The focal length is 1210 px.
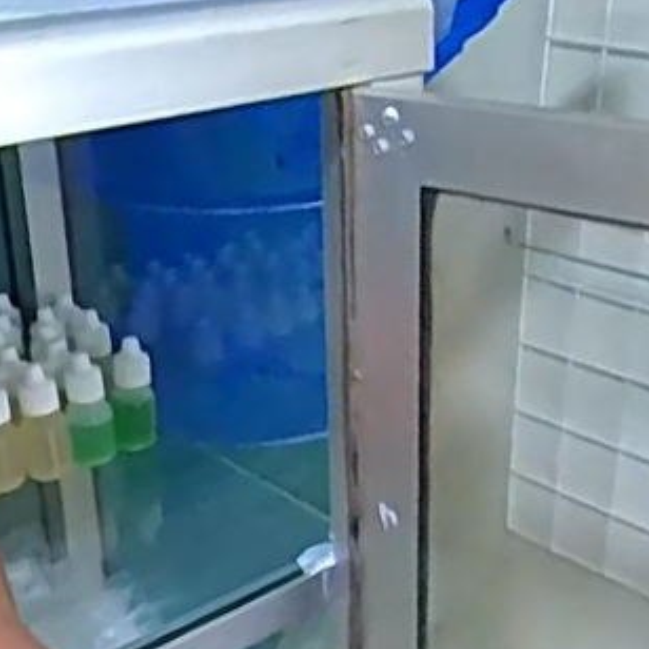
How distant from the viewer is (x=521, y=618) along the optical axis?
1013 millimetres

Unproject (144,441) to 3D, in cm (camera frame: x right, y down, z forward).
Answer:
(-9.0, 5.9, 60.9)

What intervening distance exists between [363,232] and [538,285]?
0.495 metres

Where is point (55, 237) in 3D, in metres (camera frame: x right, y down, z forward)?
(-0.145, -0.047, 0.658)

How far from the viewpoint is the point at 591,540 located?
933 millimetres

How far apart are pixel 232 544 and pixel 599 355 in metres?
0.323

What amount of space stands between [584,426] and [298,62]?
571 millimetres

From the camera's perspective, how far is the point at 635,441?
2.899ft

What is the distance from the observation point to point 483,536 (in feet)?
3.347

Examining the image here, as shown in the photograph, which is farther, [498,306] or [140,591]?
[498,306]

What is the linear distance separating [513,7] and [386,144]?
0.494 meters

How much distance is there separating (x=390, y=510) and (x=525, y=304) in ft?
1.575

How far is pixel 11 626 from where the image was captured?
0.418 meters

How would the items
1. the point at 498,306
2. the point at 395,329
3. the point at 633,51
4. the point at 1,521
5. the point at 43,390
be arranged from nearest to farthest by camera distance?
the point at 395,329 → the point at 43,390 → the point at 1,521 → the point at 633,51 → the point at 498,306

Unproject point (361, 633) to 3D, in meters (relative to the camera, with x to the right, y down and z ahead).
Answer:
(0.015, 0.128, 0.498)

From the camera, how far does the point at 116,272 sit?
69.4 centimetres

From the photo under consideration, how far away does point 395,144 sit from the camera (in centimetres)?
40.9

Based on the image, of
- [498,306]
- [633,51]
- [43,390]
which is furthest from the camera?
[498,306]

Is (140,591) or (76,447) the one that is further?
(140,591)

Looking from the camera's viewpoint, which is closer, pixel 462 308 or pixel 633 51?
pixel 633 51

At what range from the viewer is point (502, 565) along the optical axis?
39.83 inches

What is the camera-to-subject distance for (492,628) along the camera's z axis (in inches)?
40.84

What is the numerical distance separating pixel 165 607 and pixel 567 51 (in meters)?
0.461
